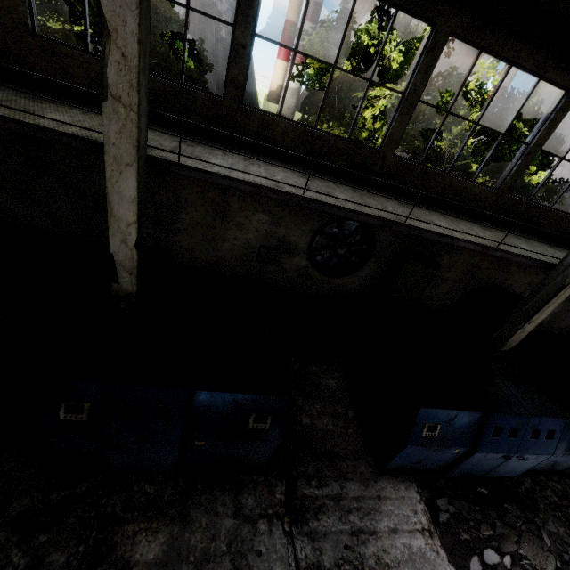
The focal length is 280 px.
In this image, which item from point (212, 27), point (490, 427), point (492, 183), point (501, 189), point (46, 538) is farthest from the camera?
point (212, 27)

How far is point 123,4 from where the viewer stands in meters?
3.35

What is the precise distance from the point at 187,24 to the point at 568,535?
13.0 metres

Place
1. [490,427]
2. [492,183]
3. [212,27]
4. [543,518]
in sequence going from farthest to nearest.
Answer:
[212,27] > [492,183] > [543,518] > [490,427]

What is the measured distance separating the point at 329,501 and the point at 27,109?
334 inches

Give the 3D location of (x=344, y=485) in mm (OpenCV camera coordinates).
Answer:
(1114, 3777, 5359)

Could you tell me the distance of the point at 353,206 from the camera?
5910 mm

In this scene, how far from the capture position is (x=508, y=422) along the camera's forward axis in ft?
18.3

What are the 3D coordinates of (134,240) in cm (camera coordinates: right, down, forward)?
(-270, -79, 509)

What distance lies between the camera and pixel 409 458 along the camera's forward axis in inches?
220

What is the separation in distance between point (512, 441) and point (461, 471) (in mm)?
1209

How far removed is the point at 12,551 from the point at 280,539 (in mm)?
3523

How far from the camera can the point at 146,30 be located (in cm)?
372

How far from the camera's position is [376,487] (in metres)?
5.50

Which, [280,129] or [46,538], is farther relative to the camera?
[280,129]

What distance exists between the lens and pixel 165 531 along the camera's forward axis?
4141mm

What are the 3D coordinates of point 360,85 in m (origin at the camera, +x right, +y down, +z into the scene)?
(3.13, -8.27, 11.84)

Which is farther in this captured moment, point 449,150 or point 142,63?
point 449,150

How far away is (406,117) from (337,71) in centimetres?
631

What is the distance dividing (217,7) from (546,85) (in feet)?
291

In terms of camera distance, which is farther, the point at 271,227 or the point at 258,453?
the point at 271,227

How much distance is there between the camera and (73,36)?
389 inches

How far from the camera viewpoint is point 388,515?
5176 mm
